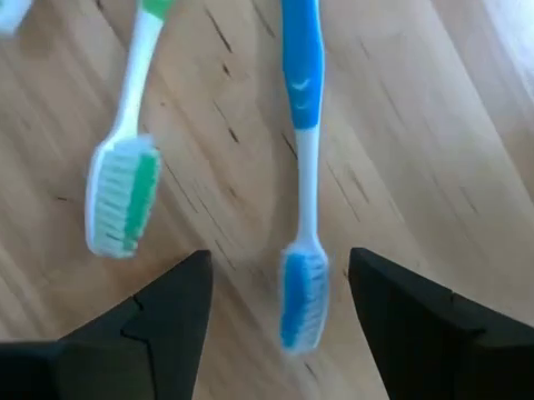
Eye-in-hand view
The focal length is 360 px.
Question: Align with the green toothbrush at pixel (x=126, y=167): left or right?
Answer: left

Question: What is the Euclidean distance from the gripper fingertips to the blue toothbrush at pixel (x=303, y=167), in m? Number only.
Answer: 0.029

